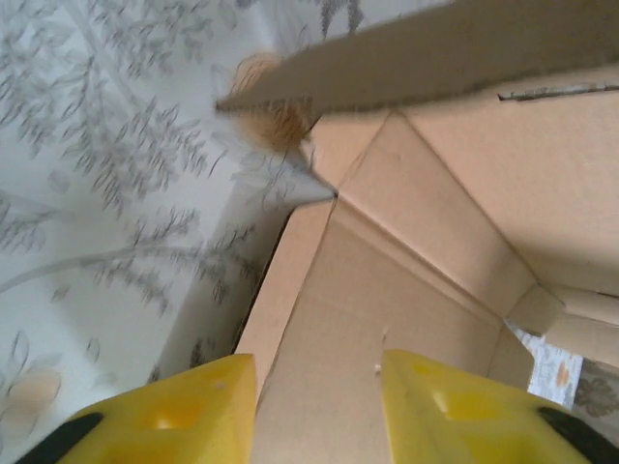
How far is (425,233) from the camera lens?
0.232 metres

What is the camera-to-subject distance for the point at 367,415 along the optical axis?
227 mm

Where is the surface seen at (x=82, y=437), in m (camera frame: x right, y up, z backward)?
(-0.036, -0.032, -0.058)

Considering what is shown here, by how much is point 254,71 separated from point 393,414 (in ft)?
0.432

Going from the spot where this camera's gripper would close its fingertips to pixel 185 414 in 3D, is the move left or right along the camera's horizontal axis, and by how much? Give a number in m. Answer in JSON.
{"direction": "left", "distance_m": 0.027}

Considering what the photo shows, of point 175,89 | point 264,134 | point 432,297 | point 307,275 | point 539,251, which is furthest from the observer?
point 539,251

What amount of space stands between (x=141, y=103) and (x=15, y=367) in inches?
3.48

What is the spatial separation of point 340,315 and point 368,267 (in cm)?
3.1

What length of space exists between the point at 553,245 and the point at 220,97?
0.249 m

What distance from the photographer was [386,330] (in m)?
0.228

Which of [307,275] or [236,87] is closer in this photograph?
[236,87]

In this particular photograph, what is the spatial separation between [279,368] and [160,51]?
13.9cm

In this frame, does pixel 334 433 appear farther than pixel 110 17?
Yes

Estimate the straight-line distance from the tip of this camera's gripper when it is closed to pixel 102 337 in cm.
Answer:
7.7

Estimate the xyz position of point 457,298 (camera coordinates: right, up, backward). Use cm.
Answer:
(10.7, -4.8, -27.8)

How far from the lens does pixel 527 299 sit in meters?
0.341

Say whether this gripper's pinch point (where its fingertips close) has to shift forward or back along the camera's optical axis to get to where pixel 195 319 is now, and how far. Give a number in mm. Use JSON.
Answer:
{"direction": "forward", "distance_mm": 52}

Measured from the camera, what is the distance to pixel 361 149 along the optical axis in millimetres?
184

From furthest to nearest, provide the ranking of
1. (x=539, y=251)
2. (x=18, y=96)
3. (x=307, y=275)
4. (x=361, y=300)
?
(x=539, y=251) → (x=361, y=300) → (x=307, y=275) → (x=18, y=96)

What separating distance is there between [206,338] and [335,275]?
0.236ft

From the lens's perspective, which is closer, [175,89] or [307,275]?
[175,89]

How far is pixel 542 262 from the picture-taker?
303 millimetres

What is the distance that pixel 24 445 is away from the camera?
11.2 cm

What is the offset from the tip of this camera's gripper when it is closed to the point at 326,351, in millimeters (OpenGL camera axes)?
(5, -28, -103)

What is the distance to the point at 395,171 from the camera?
201 millimetres

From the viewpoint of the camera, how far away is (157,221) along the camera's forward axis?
13.1 cm

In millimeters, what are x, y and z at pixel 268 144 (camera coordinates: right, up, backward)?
(-19, 37, -159)
